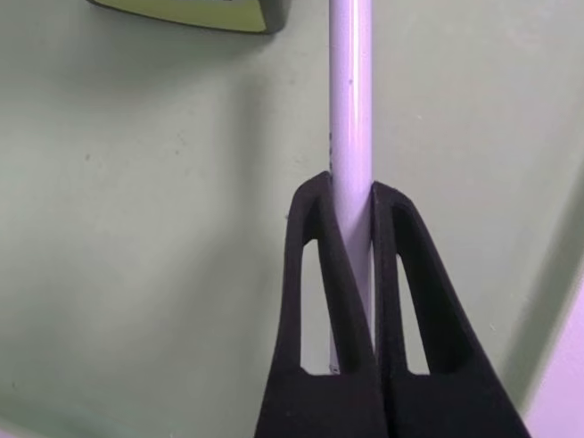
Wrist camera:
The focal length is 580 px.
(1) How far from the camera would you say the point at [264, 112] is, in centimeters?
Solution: 17.8 cm
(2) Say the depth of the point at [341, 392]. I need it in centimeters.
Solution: 8.6 cm
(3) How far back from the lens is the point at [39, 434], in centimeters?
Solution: 17.9 cm
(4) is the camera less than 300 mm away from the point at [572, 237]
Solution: yes
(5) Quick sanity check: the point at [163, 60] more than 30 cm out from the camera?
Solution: no
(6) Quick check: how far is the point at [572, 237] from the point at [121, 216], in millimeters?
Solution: 140 mm
